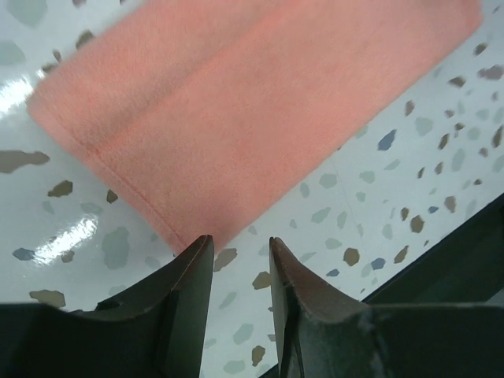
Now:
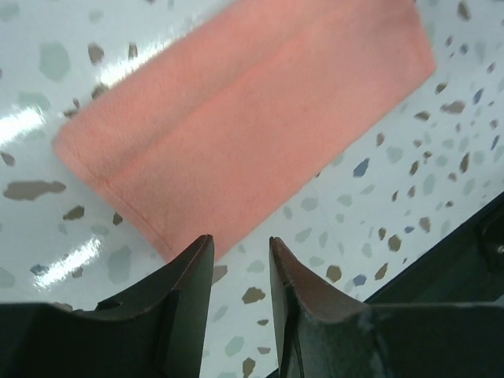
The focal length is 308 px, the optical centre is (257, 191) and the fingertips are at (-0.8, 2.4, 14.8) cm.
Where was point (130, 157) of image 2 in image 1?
[123, 122]
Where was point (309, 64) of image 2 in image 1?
[337, 13]
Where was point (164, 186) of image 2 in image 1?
[165, 157]
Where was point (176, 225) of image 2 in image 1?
[180, 204]
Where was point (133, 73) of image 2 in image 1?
[126, 15]
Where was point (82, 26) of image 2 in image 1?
out of view
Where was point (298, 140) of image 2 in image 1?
[320, 106]
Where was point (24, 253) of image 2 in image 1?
[5, 236]
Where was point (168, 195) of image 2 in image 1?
[171, 169]
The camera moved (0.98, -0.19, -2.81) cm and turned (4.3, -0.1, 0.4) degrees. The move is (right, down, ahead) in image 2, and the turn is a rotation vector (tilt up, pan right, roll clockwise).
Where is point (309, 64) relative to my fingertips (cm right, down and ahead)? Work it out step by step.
Same point in image 1: (337, 13)
Lens distortion: small
Corrected for the turn = (337, 13) rotated by (-4.3, 0.1, -0.4) degrees = (333, 42)
Shift in x = 333 - 309 = 24 px
Pixels from centre = 333 - 257 = 76 px
Depth = (focal length × move right - pixels from centre × move ahead) / shift = (308 × 0.98 - 76 × (-2.81)) / 24 = (301.84 - (-213.56)) / 24 = 515.4 / 24 = 21.5 cm
Right of the camera = (x - centre x) × depth / focal length = (309 - 257) × 21.5 / 308 = 3.6 cm
Down from the camera = (y - centre y) × depth / focal length = (64 - 191) × 21.5 / 308 = -8.9 cm
Offset = (right, down, depth) - fingertips = (3.6, -8.9, 21.5) - (-0.8, 2.4, 14.8) = (4.4, -11.3, 6.7) cm
Between the fingers? no
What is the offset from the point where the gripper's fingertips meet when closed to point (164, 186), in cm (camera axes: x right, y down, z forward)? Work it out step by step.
Same point in image 1: (165, 157)
Lens distortion: small
Corrected for the turn = (165, 157) rotated by (-4.3, 0.1, -0.4) degrees = (166, 181)
Shift in y = 181 - 186 = -5 px, too small to triangulate
Depth by eye ≈ 18.5 cm
Right of the camera = (x - centre x) × depth / focal length = (164 - 257) × 18.5 / 308 = -5.6 cm
Down from the camera = (y - centre y) × depth / focal length = (186 - 191) × 18.5 / 308 = -0.3 cm
Offset = (right, down, depth) - fingertips = (-5.6, -0.3, 18.5) - (-0.8, 2.4, 14.8) = (-4.8, -2.7, 3.7) cm
Between the fingers? no
